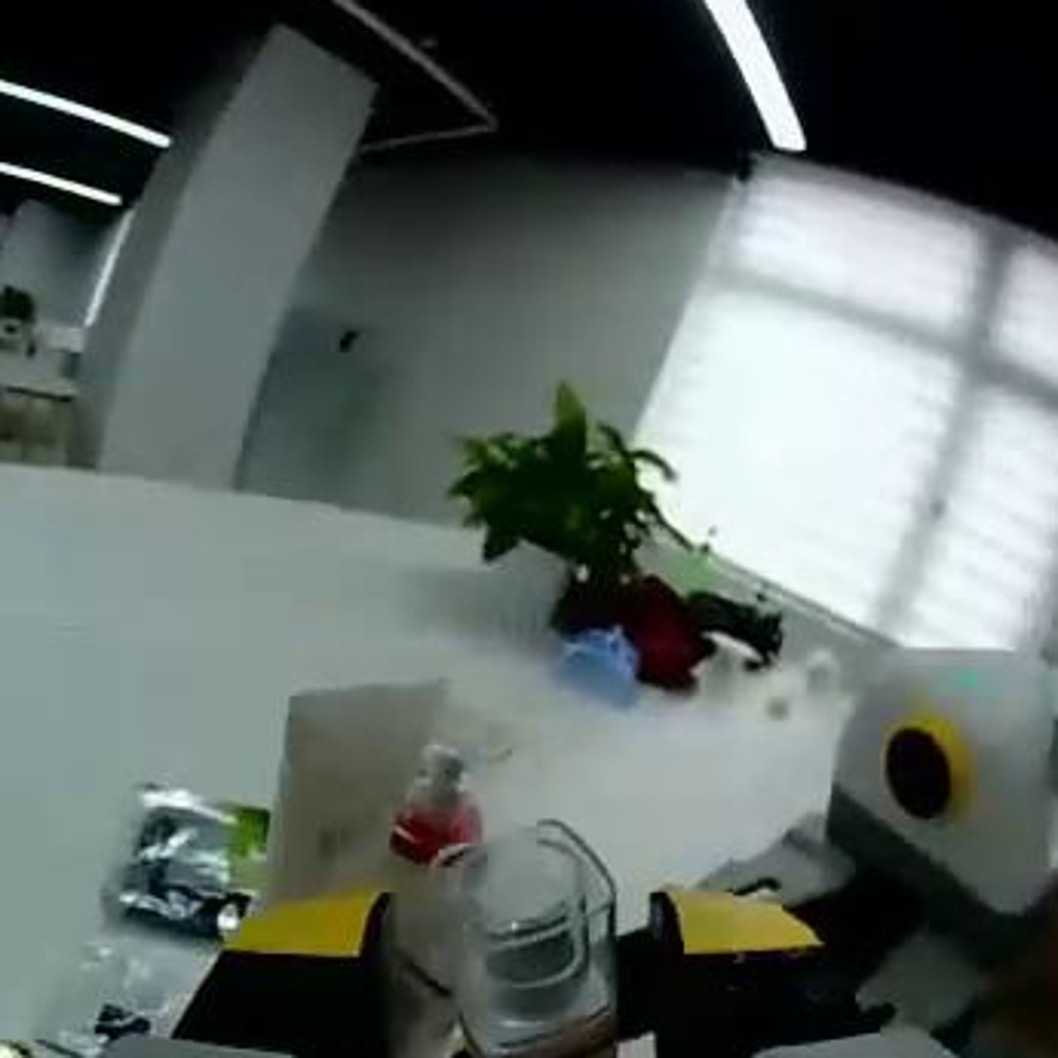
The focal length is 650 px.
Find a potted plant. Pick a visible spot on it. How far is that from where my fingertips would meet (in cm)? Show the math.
Where the fingertips would meet: at (490, 869), depth ≈ 12.4 cm
Potted plant: at (565, 492), depth ≈ 100.7 cm
Forward = object depth − fingertip depth = 100.7 − 12.4 = 88.3 cm
Right of the fingertips ≈ 10.1 cm
Down from the fingertips ≈ -24.9 cm
Straight-line distance = √(forward² + right² + down²) = √(88.3² + 10.1² + (-24.9)²) = 92.3 cm
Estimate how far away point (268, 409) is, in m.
3.269
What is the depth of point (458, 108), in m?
2.499
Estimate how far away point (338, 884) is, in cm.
18.4
